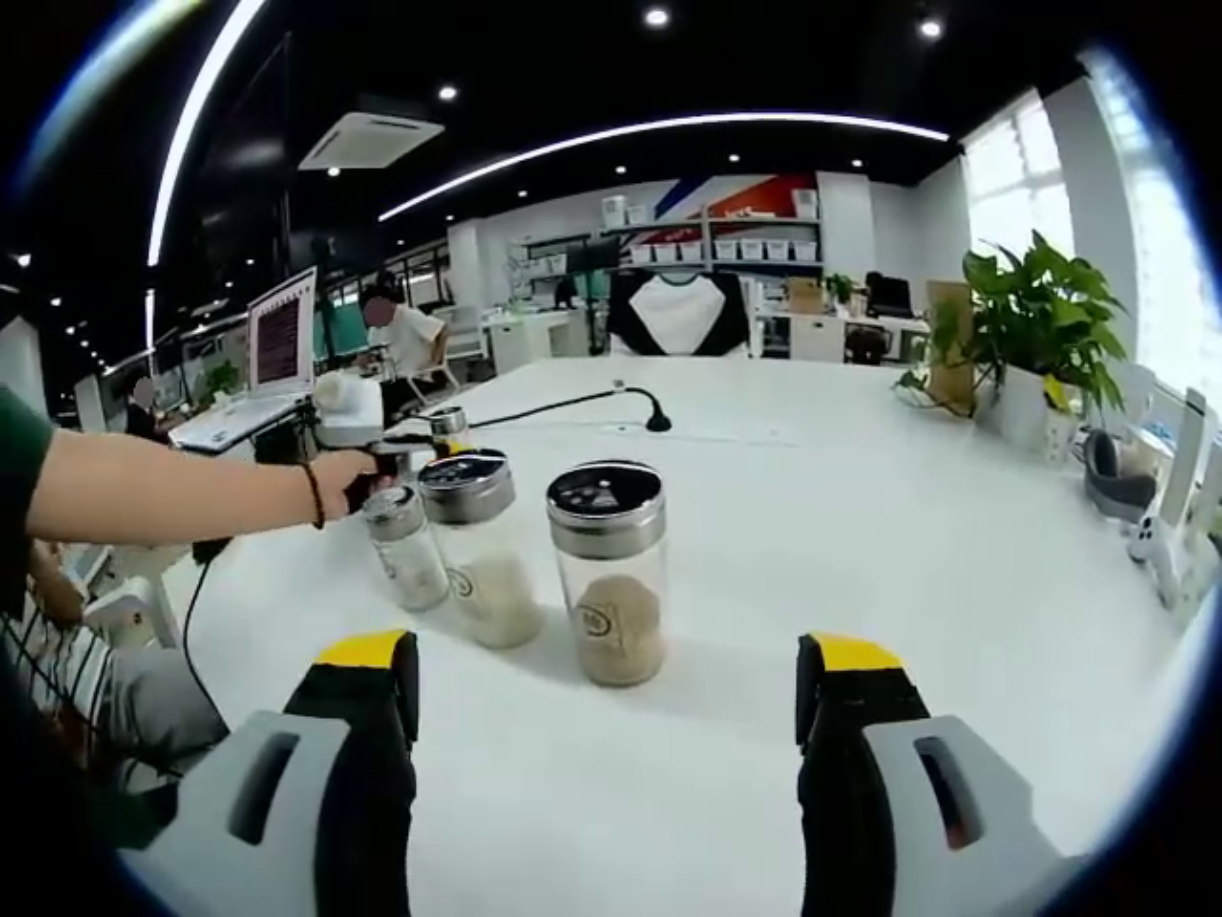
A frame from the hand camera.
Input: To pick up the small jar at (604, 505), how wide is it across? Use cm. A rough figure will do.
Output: 5
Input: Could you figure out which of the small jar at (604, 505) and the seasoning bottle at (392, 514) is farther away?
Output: seasoning bottle
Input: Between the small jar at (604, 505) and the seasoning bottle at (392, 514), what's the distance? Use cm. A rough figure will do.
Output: 16
